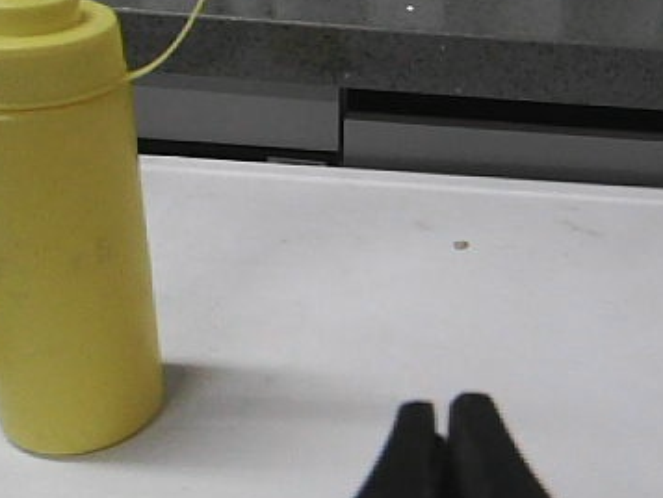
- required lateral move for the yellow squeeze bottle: left
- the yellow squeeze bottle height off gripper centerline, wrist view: 0.8 in up
